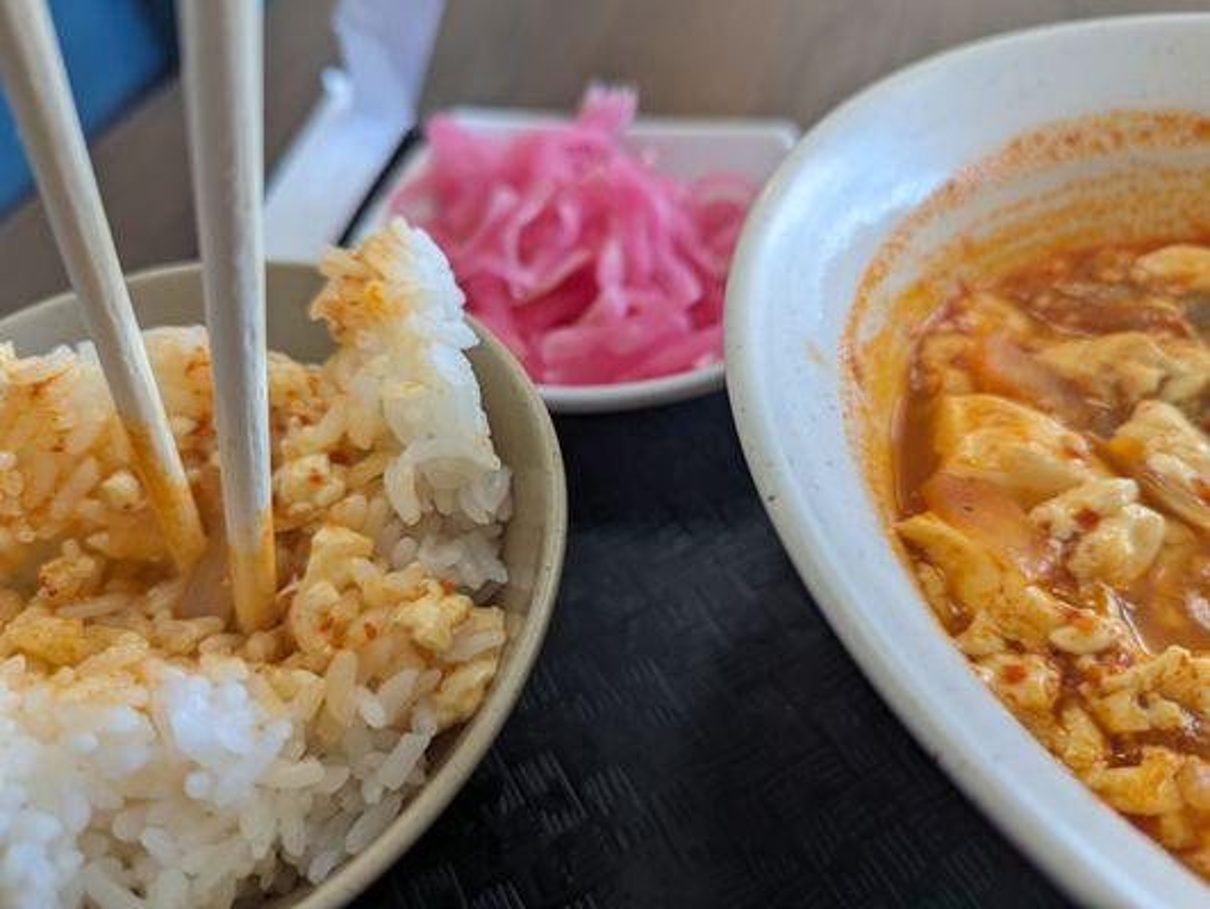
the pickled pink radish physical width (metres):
0.069
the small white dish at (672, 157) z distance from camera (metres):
0.430
